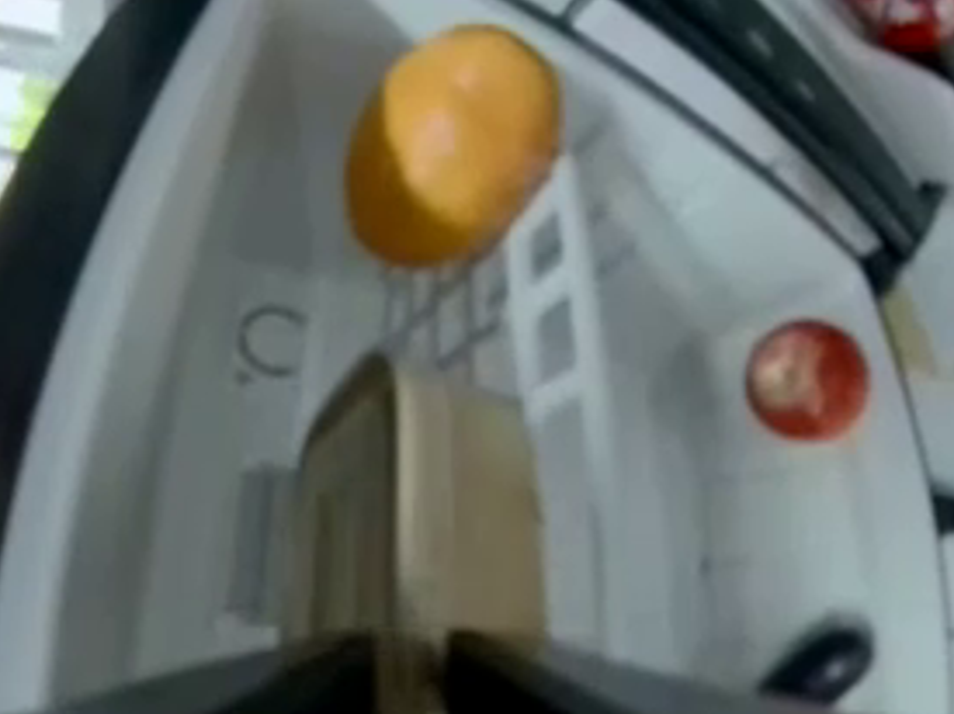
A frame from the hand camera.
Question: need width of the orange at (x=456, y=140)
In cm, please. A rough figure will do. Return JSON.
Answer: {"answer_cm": 6}

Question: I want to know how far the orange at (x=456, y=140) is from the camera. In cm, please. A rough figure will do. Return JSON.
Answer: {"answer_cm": 15}

